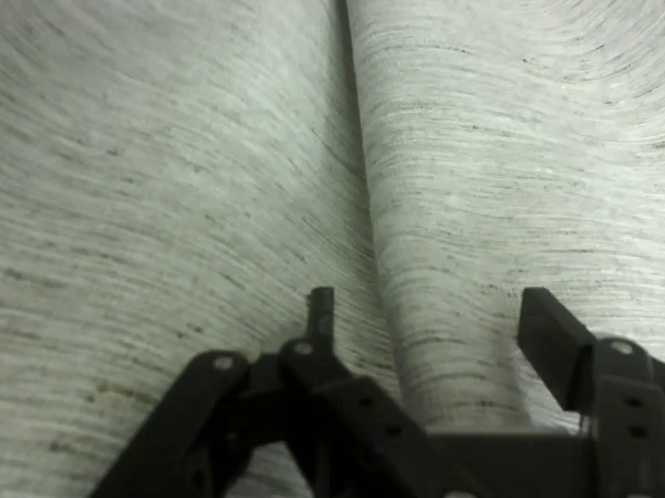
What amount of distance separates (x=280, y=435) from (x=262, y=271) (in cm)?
6.1

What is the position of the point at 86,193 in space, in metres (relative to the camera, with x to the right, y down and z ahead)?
(-0.077, -0.017, 0.159)

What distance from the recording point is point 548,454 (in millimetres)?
90

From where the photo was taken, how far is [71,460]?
0.114 meters

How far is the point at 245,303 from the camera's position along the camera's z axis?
0.520 ft

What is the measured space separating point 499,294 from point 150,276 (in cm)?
11.6

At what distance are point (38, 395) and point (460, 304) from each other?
0.127m

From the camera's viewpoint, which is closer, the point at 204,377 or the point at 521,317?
the point at 204,377

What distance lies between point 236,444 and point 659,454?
0.268ft

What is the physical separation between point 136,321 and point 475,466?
0.098 metres

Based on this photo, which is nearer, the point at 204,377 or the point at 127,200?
the point at 204,377

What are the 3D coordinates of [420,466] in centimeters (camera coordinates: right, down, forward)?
(1.3, 3.3, 7.7)

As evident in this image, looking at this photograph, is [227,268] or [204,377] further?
[227,268]

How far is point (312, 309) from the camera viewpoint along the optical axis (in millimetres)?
146

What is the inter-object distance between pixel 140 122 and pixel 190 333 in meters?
0.080

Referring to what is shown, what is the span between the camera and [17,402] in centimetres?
11.8

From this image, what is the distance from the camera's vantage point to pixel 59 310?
0.136m

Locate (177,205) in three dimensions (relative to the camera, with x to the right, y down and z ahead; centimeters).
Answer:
(-5.1, -1.4, 16.6)

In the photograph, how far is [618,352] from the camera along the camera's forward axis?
0.119 m

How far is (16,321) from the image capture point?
130 mm

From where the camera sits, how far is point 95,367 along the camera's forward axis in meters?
0.130
